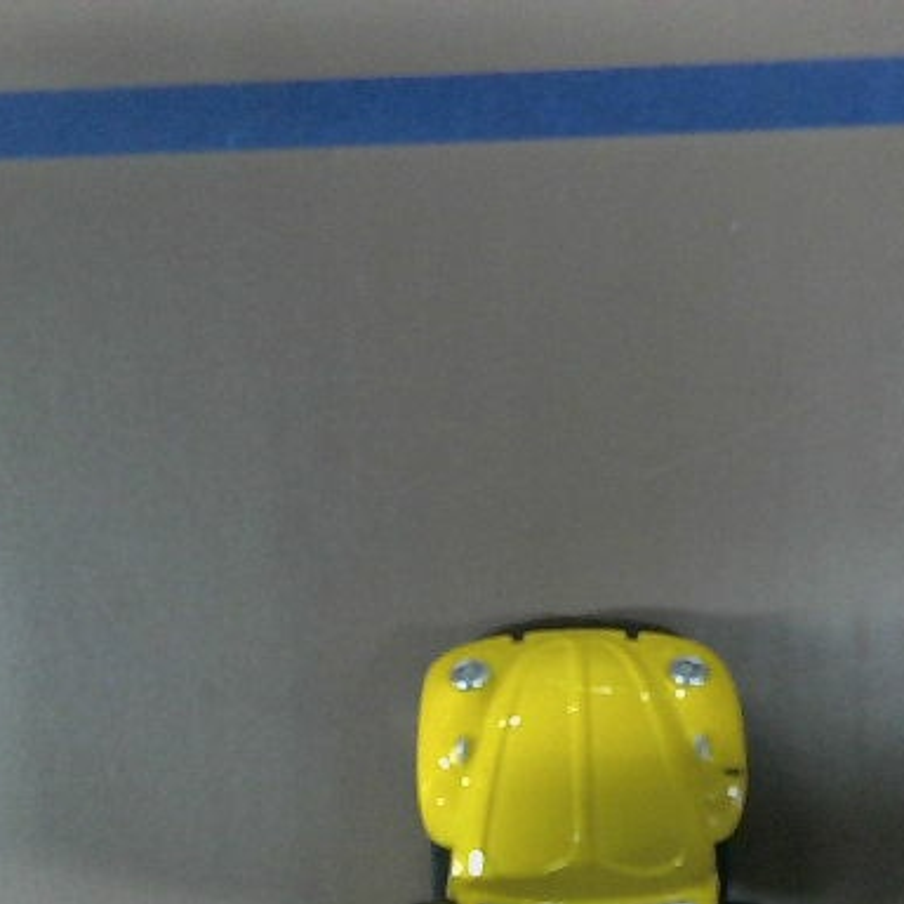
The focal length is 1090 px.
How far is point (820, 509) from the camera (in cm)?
17.4
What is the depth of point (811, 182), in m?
0.169
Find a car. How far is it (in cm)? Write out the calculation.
Position in the image: (582, 747)
Opposite edges: (446, 876), (719, 876)
Span in pixels = 719 − 446 = 273 px
Physical span ≈ 3.6 cm
Depth = focal length × physical span ÷ span in pixels = 1090 × 3.6 ÷ 273 = 14.4 cm
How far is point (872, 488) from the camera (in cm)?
17.4
